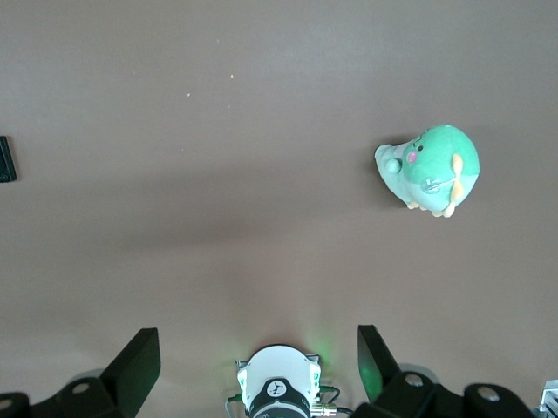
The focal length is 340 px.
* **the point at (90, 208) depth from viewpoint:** 25.6 inches
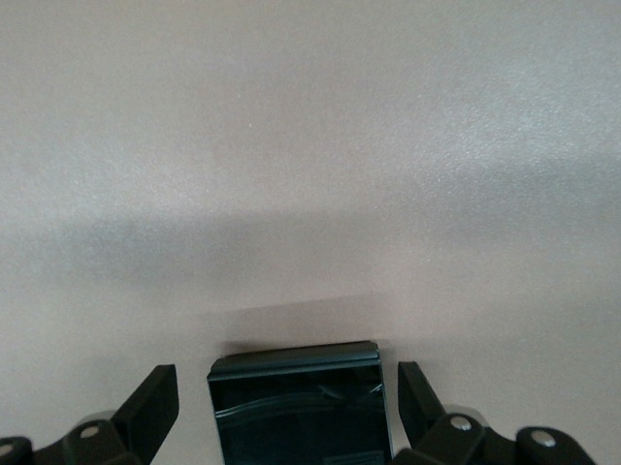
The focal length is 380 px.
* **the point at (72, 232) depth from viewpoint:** 6.6 inches
